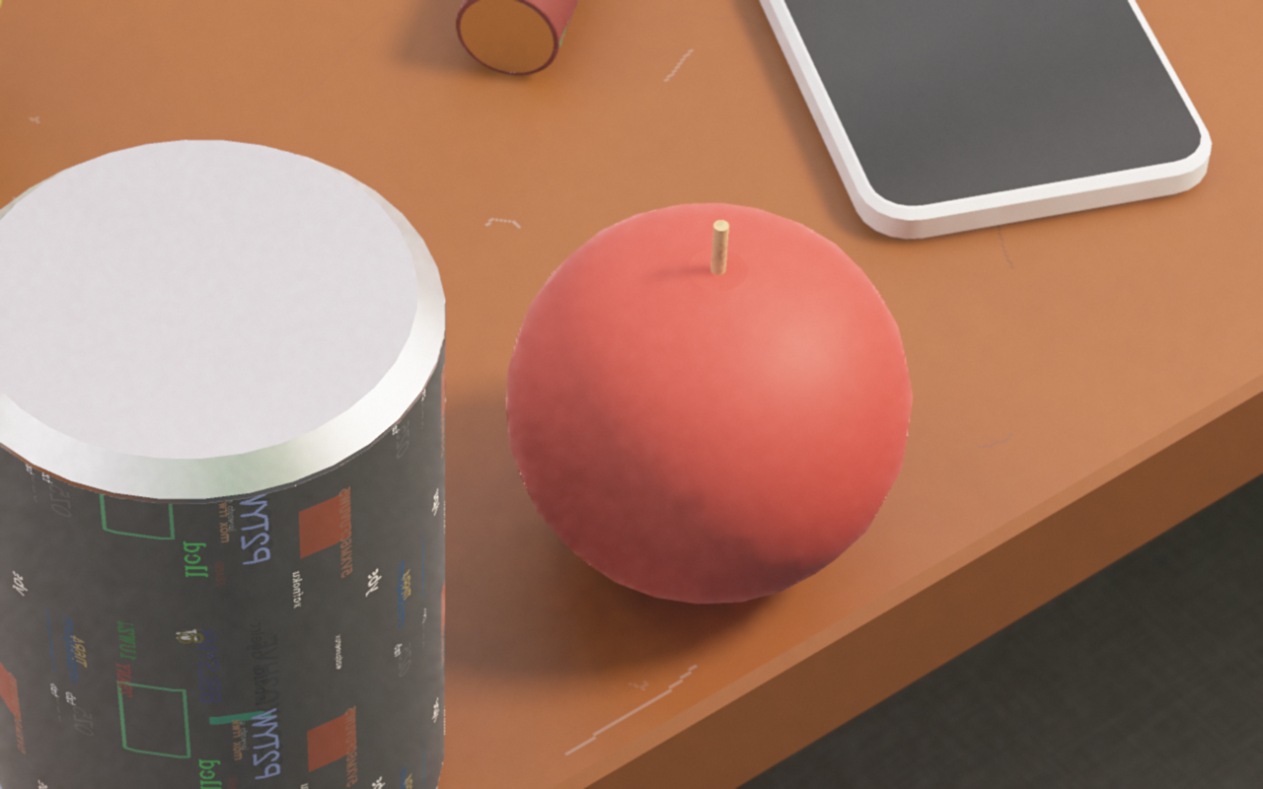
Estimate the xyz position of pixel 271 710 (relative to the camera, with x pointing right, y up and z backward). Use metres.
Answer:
(-0.054, -0.048, -0.591)

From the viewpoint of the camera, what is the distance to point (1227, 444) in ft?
2.396

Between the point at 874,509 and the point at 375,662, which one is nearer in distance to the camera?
the point at 375,662

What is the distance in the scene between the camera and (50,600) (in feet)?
1.897

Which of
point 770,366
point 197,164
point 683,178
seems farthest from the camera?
point 683,178

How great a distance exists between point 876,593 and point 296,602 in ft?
0.472

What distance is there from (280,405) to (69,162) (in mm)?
206

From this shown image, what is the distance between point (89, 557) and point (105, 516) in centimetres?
1.1

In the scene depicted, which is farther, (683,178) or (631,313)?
(683,178)

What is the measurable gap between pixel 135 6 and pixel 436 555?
0.718 ft

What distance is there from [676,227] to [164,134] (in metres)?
0.143

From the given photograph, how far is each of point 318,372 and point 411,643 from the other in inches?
2.33

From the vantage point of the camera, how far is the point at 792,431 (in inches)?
25.22

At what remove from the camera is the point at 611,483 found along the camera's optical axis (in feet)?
2.116

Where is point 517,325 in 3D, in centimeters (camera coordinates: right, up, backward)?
(-2.1, 1.3, -72.8)

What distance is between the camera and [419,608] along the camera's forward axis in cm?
60.4

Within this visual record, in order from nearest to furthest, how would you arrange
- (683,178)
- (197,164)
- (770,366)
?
(197,164) < (770,366) < (683,178)

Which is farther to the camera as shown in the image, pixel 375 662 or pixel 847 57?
pixel 847 57

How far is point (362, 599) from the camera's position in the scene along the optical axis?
58.5 cm

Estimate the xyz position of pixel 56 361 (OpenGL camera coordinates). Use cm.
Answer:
(-8.3, 0.5, -56.6)

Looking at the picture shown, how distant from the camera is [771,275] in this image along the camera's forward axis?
65.0cm

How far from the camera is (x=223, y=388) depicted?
22.17 inches

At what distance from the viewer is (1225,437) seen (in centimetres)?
72.8
